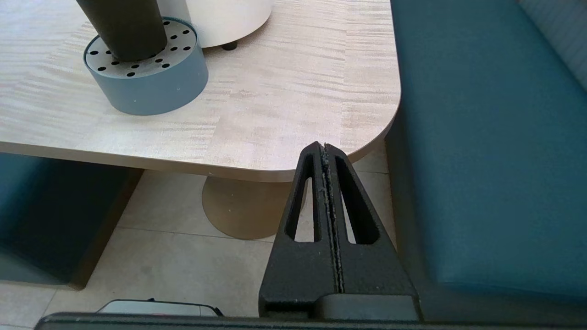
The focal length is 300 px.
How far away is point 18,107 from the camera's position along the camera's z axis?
1.083 feet

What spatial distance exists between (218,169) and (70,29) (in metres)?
0.358

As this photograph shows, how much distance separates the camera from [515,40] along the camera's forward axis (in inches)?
34.96

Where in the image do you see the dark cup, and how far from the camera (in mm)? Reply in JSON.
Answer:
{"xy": [124, 28], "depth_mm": 279}

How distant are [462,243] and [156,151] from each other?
1.741 feet

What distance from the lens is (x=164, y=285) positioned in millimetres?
940

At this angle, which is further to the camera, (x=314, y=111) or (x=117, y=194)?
(x=117, y=194)

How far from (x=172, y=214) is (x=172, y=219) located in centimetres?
2.0

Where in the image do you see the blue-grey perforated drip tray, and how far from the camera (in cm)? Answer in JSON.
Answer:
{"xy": [152, 83], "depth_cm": 29.6}

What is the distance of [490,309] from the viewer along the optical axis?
588mm

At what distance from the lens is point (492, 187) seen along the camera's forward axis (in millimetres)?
592

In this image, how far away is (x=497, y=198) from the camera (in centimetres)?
57.9

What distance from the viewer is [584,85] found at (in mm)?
797

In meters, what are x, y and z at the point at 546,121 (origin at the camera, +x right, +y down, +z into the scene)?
(0.607, -0.109, 0.694)

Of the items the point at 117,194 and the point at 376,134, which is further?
the point at 117,194

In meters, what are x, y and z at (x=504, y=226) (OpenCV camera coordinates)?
(0.395, 0.114, 0.546)

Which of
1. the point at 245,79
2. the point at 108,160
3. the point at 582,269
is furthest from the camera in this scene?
the point at 582,269

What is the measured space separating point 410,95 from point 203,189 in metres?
0.808

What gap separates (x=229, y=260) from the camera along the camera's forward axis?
982 millimetres
